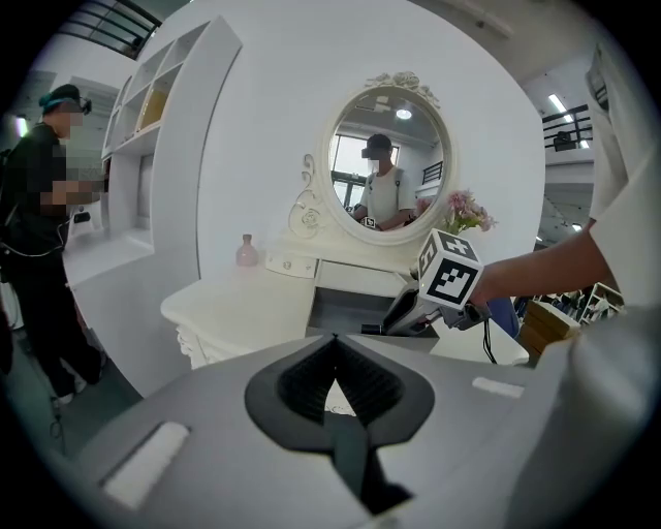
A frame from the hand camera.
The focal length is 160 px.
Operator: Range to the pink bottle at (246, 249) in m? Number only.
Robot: 0.497
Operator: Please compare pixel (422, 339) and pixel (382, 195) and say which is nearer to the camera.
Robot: pixel (422, 339)
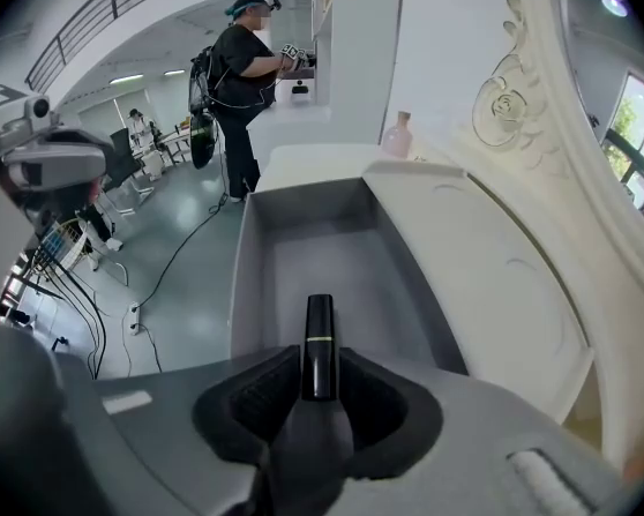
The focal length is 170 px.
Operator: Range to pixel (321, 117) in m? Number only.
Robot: 0.690
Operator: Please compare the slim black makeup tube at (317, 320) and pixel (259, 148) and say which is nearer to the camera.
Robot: slim black makeup tube at (317, 320)
